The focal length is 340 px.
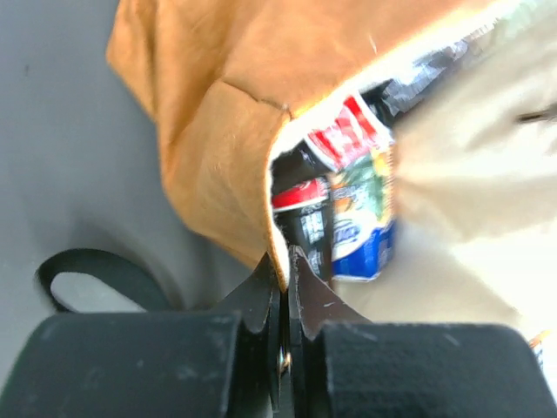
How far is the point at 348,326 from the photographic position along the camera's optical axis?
0.034 meters

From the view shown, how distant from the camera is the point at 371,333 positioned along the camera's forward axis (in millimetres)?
33

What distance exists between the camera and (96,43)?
23.6 cm

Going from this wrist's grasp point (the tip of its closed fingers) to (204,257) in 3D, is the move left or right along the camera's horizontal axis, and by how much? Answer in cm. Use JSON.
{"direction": "left", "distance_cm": 6.9}

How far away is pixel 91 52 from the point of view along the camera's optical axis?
0.235 metres

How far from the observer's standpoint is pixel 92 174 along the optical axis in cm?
24.3

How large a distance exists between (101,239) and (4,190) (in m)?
0.065

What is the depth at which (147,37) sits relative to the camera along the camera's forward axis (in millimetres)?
229

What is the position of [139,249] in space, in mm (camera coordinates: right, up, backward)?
(-112, -31, -265)

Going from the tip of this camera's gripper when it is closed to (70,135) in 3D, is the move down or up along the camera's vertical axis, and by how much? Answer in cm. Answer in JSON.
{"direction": "up", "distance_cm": 7.0}

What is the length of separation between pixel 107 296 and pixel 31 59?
0.169 metres

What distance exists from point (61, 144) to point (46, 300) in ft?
0.357

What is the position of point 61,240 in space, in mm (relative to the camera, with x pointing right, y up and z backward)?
(-155, -22, -235)

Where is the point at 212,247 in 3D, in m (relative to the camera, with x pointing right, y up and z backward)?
(-0.062, -0.033, -0.299)

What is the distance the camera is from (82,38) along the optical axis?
232 mm

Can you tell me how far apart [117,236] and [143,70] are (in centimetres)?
12.2

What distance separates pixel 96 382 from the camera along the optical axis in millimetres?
31

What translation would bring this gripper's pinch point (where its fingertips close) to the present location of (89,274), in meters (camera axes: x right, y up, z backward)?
(-0.143, -0.028, -0.097)

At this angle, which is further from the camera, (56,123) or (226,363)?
(56,123)

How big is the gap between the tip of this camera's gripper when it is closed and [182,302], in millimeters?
173

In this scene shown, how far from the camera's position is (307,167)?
20.5 centimetres

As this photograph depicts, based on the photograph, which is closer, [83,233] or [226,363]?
[226,363]

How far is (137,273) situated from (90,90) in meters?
0.138

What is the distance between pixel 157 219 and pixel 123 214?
0.025m

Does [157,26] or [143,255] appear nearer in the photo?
[157,26]

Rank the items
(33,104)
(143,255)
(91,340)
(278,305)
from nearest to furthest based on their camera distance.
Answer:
(91,340) → (278,305) → (33,104) → (143,255)

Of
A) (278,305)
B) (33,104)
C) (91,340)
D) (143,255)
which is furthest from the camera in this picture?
(143,255)
